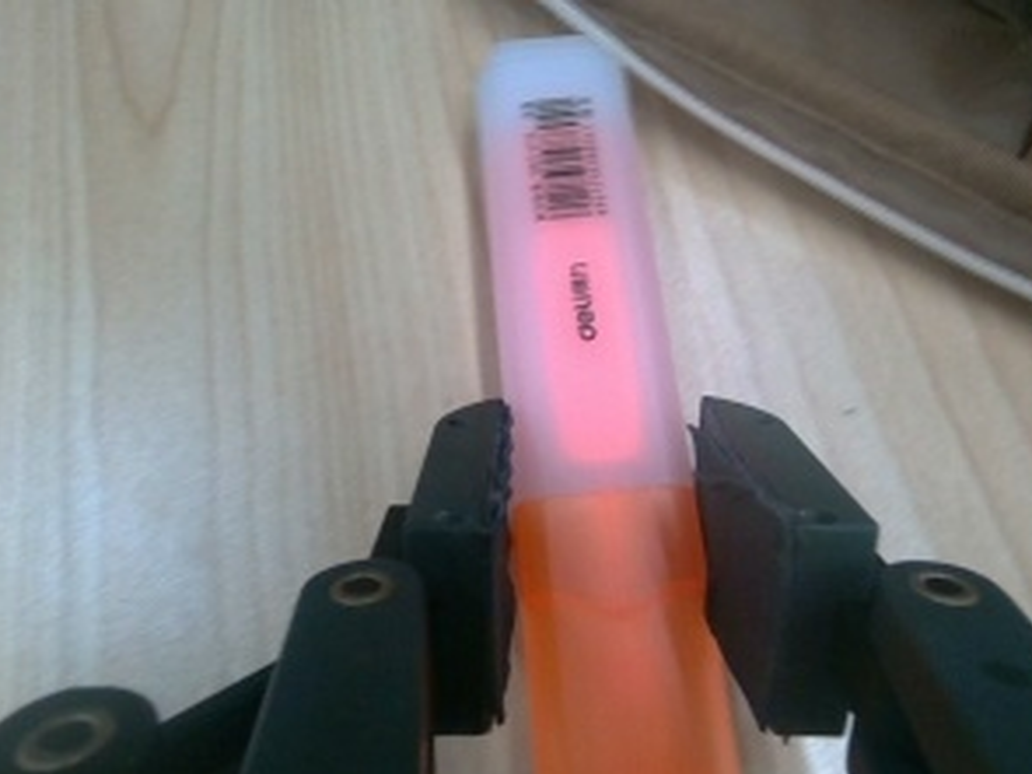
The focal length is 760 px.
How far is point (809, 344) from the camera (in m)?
0.121
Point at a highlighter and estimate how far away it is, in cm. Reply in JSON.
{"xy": [627, 691], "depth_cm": 7.6}
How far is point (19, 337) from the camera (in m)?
0.124
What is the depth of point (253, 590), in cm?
10.9
